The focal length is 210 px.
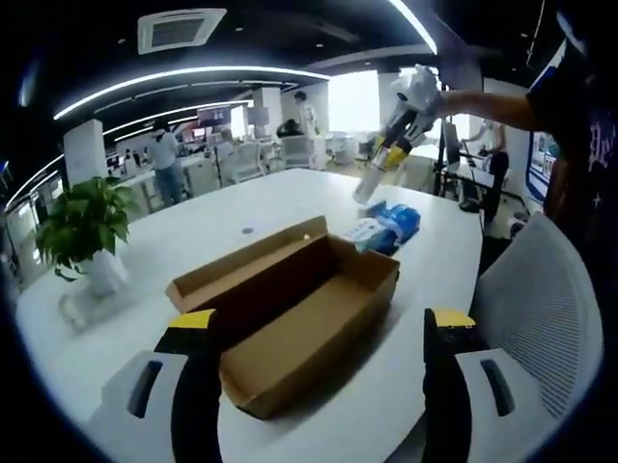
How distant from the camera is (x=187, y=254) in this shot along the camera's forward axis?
486 millimetres

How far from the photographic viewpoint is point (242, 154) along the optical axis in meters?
2.653

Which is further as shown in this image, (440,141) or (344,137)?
(344,137)

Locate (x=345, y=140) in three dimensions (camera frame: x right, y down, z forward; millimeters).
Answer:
(668, -2052, 4679)

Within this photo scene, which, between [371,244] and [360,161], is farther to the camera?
[360,161]

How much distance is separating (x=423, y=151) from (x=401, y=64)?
3338 millimetres

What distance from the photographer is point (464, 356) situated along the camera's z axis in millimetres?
204

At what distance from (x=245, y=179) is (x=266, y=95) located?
14.061 ft

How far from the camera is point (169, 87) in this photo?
3047mm

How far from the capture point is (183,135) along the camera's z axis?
14.630ft

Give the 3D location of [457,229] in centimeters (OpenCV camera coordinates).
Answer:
(44.7, 1.5, 54.8)

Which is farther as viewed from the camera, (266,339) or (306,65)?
(306,65)

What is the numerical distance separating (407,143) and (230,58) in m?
4.766

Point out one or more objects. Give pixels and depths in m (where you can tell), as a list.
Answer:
- brown cardboard shoe box [309, 329]: 0.294 m
- white mesh chair [541, 309]
- soft blue-and-white pack [388, 228]: 0.464 m
- potted plant [82, 222]

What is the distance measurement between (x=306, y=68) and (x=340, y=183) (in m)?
5.390

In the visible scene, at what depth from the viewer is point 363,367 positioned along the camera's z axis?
0.228 m

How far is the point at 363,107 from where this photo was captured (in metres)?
4.771

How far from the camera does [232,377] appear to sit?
209mm
